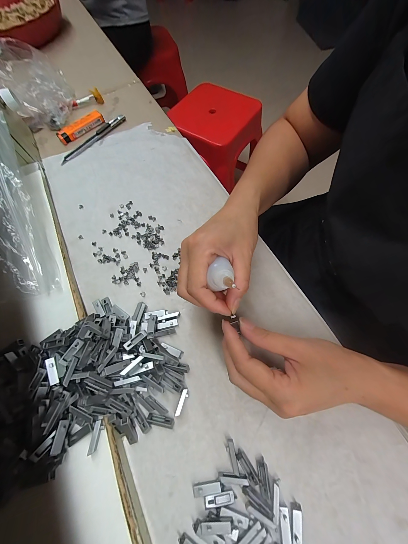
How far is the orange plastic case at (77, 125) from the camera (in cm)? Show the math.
Edges: (59, 139), (102, 115)
True span ~ 8.3 cm
Span in pixels = sqrt((102 - 59)**2 + (139 - 115)**2) = 49 px
Focal length ~ 210 px
Distance = focal length * true span / span in pixels = 210 * 8.3 / 49 = 35.6 cm
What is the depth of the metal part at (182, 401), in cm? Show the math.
Edges: (186, 388), (177, 417)
True span ~ 2.9 cm
Span in pixels = sqrt((186 - 177)**2 + (417 - 388)**2) = 30 px
Distance = focal length * true span / span in pixels = 210 * 2.9 / 30 = 20.3 cm
